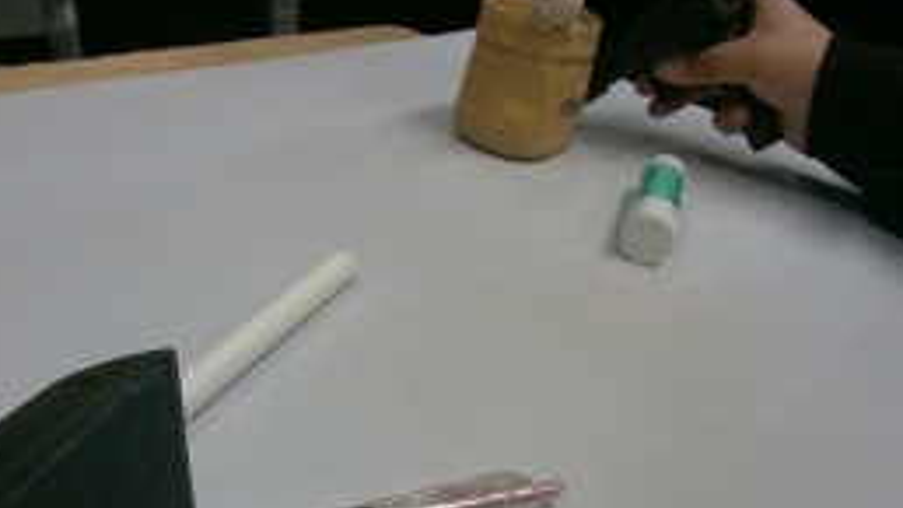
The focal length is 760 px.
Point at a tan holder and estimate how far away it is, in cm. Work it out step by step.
Pixel: (519, 110)
Edges: (506, 156), (538, 26)
Size in pixels = sqrt((538 - 506)**2 + (156 - 26)**2) = 134 px
True size ~ 7.2 cm
Distance from the camera = focal length * true size / size in pixels = 760 * 7.2 / 134 = 40.8 cm
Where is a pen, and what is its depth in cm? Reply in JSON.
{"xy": [488, 499], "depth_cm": 21.4}
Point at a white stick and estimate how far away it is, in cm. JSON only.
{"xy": [215, 373], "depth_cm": 23.2}
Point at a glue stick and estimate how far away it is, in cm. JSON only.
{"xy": [652, 218], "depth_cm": 35.6}
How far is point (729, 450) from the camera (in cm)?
26.1
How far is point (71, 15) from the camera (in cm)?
165.8
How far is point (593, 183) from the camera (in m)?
0.442
